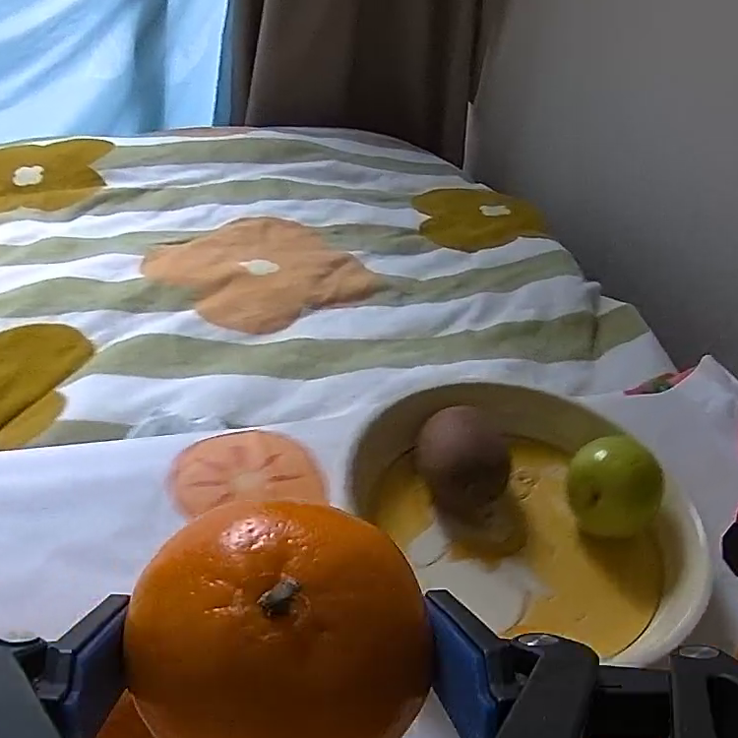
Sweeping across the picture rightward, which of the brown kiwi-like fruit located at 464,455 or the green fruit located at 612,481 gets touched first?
The brown kiwi-like fruit.
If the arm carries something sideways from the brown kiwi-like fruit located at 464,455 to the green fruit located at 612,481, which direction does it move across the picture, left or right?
Right.
